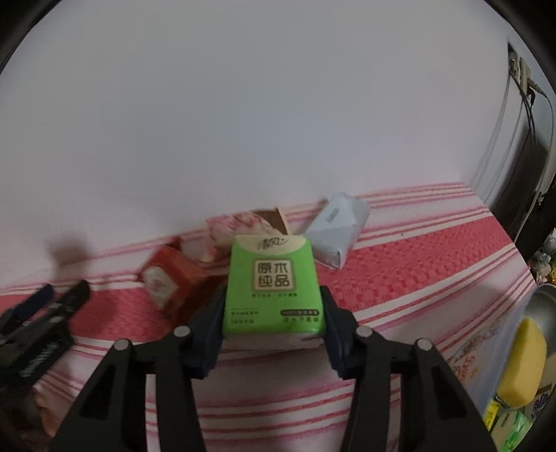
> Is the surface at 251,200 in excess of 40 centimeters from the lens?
No
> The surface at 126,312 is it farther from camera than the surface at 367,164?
No
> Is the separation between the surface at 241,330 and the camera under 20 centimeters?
Yes
